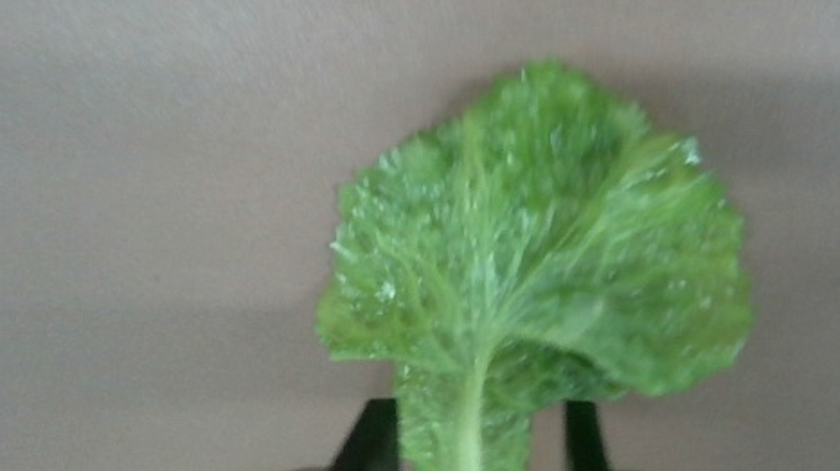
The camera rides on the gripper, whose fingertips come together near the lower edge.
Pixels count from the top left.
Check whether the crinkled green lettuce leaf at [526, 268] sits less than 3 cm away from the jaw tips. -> no
